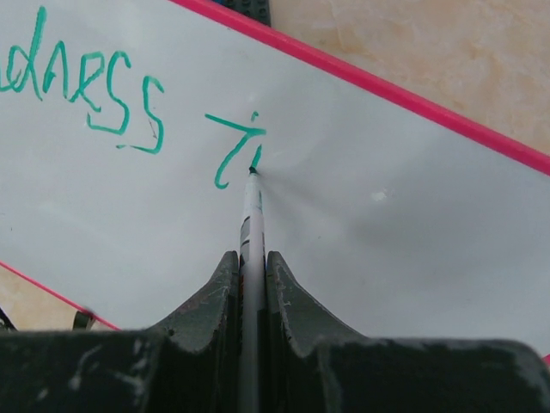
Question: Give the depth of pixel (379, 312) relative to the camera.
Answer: 7.9in

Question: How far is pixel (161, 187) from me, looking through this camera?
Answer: 8.6in

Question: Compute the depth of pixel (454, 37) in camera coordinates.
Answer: 15.2in

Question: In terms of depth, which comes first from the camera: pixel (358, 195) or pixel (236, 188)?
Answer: pixel (358, 195)

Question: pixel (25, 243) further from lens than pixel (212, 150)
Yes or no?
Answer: yes

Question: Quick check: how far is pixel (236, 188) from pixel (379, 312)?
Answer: 4.0in

